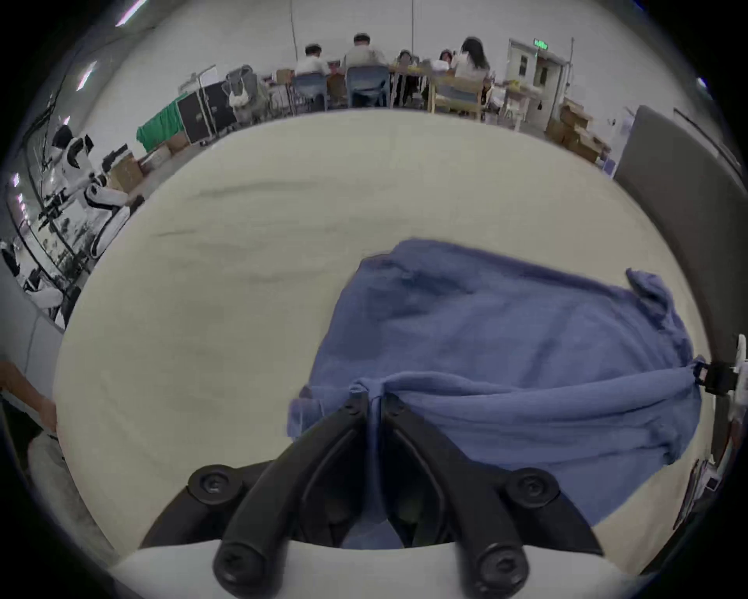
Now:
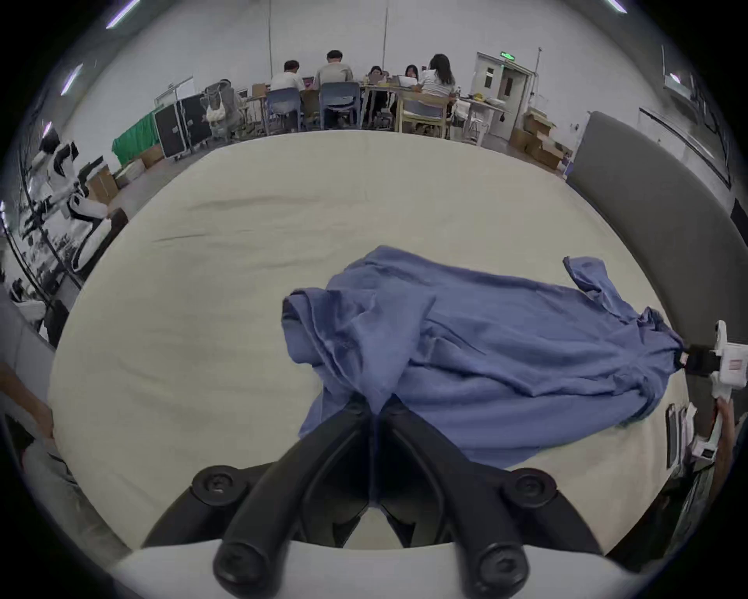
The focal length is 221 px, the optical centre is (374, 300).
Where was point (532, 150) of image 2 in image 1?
[569, 143]
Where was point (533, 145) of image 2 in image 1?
[571, 138]
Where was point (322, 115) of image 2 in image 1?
[350, 99]
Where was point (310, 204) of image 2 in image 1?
[311, 192]
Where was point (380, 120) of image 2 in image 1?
[412, 105]
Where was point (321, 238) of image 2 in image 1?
[316, 241]
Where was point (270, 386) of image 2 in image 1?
[229, 464]
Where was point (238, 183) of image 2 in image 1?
[238, 168]
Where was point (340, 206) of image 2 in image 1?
[351, 193]
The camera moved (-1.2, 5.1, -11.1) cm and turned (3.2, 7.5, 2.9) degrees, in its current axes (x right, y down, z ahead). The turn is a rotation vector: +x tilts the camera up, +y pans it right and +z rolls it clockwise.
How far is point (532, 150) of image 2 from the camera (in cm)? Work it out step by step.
Match in image 1: (569, 143)
Lens distortion: too large to triangulate
Depth by eye ≈ 343.4 cm
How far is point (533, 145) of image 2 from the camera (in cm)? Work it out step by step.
Match in image 1: (571, 138)
Lens distortion: too large to triangulate
Depth by eye ≈ 330.8 cm
